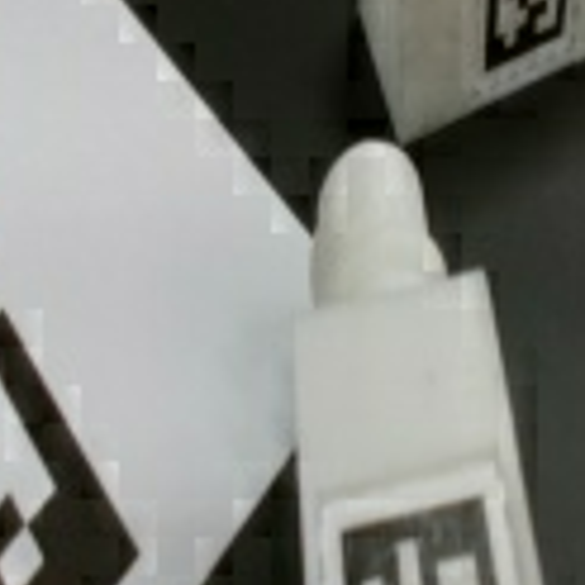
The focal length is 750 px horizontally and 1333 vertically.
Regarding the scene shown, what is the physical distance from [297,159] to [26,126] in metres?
0.06

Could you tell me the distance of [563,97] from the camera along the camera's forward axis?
0.17 meters

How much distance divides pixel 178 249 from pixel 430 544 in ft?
0.28

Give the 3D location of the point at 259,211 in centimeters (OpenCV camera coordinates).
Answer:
(-0.7, -1.0, 16.5)

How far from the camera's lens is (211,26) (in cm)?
19.2

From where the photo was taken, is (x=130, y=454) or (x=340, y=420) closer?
(x=340, y=420)

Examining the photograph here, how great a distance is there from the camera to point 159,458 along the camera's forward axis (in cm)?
14.3

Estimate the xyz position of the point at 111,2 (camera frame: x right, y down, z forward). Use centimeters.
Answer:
(-4.5, -4.1, 20.0)

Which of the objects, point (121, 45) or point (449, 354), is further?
point (121, 45)

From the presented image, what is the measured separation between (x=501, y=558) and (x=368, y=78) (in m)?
0.10

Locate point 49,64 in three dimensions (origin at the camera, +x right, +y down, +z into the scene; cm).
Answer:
(-5.8, -3.1, 19.3)

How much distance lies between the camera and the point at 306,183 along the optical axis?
0.546ft

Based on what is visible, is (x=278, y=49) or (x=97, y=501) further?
(x=278, y=49)

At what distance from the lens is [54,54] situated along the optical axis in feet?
0.64

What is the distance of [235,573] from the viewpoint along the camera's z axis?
0.433 feet

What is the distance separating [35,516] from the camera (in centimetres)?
14.2

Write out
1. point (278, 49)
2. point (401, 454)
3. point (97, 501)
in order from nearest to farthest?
1. point (401, 454)
2. point (97, 501)
3. point (278, 49)

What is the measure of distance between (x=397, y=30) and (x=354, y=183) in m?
0.03

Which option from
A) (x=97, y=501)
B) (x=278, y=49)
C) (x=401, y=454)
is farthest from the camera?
(x=278, y=49)

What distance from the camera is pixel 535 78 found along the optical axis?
0.17 metres

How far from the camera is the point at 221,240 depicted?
16.2 cm

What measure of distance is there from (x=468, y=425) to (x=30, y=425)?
0.09 m

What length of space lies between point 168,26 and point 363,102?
0.05m
